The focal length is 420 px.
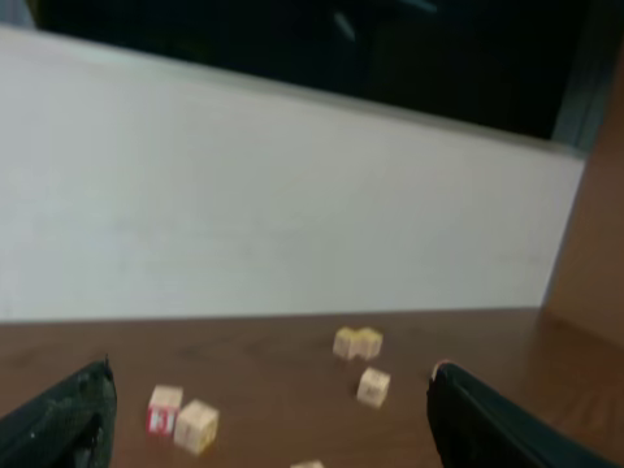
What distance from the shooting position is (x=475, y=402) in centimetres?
7.8

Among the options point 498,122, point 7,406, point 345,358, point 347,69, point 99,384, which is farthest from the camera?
point 498,122

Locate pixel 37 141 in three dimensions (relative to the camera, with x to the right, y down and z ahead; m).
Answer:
(-0.338, -0.114, 0.487)

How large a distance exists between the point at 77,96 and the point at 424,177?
568mm

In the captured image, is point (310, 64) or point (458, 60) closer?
point (310, 64)

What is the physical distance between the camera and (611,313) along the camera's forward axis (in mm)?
925

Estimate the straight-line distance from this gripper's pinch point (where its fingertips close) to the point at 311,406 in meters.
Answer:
0.440

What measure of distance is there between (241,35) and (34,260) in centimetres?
44.2

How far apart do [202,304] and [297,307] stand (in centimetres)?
16.8

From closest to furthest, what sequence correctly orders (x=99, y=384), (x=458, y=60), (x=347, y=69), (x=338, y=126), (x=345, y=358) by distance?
(x=99, y=384) < (x=345, y=358) < (x=338, y=126) < (x=347, y=69) < (x=458, y=60)

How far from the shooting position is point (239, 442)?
1.368 feet

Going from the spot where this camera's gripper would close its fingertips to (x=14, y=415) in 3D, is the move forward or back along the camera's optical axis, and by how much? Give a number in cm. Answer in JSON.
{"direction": "back", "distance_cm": 3.2}

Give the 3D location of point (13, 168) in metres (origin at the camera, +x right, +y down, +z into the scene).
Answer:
(-0.365, -0.081, 0.483)

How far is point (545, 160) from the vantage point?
0.912m

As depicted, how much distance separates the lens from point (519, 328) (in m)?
0.892

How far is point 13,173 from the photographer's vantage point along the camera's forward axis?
1.587 ft

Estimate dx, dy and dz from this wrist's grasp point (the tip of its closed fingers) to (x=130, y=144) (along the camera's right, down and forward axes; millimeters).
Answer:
(-231, -152, 443)

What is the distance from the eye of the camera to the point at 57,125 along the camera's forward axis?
1.616 feet

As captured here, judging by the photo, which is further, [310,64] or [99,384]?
[310,64]

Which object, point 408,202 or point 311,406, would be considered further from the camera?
point 408,202

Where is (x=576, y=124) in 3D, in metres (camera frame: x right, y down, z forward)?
(0.576, -0.241, 0.973)

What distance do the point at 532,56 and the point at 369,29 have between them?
1.311 feet

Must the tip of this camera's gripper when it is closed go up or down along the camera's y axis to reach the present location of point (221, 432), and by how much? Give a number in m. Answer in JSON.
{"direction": "down", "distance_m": 0.170}

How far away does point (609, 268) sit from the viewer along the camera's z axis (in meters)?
0.935

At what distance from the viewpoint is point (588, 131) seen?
96.7 centimetres

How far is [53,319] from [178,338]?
17.4 centimetres

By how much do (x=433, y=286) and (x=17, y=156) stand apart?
2.427 ft
